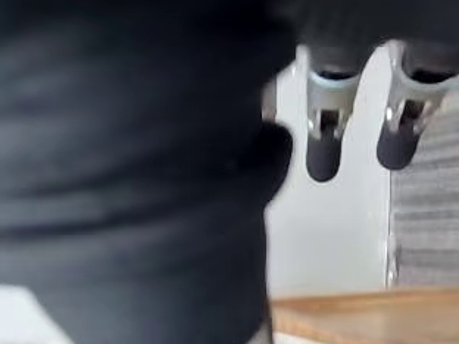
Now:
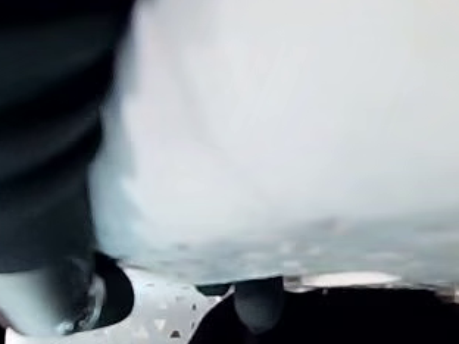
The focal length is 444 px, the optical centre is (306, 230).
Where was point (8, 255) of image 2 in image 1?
on the gripper
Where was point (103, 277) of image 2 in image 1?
on the gripper
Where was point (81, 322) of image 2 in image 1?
on the gripper
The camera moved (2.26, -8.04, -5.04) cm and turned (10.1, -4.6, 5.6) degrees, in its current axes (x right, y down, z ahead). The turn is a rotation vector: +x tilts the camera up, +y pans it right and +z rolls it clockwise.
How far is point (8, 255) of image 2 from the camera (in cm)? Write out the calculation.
Same point in image 1: it moves with the camera, so can't triangulate
Depth ≈ 7.1 cm
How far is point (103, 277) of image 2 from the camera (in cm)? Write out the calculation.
Same point in image 1: it moves with the camera, so can't triangulate
Depth ≈ 9.5 cm
